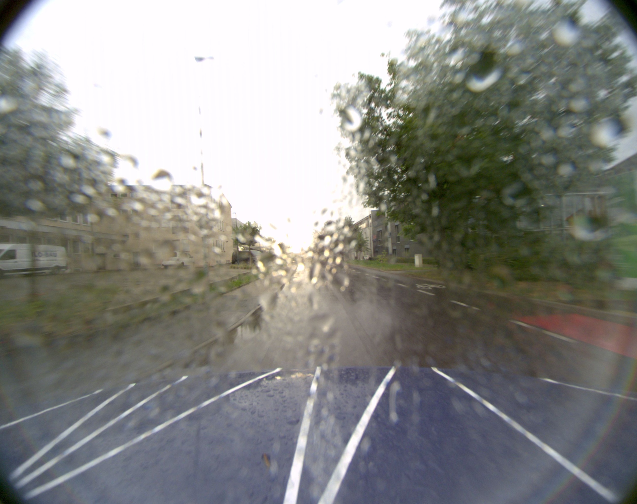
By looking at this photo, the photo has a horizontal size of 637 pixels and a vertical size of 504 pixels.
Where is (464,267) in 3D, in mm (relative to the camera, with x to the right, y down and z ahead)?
(7507, 677, 11569)

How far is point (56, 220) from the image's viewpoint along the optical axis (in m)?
5.21

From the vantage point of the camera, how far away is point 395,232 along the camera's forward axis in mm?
33377

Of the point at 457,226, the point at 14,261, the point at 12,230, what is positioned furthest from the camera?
the point at 12,230

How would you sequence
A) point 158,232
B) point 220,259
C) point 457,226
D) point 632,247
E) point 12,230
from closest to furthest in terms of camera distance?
point 632,247 → point 457,226 → point 12,230 → point 158,232 → point 220,259

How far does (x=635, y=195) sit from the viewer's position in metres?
5.21

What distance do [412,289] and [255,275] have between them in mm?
10239

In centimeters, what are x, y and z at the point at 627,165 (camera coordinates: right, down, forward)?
(743, -215, 539)

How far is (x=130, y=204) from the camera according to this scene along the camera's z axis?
29931 mm

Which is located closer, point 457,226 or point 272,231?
point 457,226

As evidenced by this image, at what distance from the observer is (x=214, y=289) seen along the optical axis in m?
9.67

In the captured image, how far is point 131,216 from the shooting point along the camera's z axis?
97.9 feet

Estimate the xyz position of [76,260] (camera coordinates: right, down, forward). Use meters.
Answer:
(-27.03, 0.67, 24.87)

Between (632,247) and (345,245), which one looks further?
(345,245)

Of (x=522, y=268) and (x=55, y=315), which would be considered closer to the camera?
(x=55, y=315)

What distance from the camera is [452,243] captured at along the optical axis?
12.5 meters

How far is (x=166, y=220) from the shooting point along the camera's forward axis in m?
30.5

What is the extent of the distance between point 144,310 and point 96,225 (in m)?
32.3

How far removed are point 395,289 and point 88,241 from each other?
35.2 m

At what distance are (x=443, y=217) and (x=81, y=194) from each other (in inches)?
495

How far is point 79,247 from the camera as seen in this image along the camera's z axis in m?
25.5

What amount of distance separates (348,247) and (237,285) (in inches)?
1166

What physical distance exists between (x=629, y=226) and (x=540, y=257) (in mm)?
2166
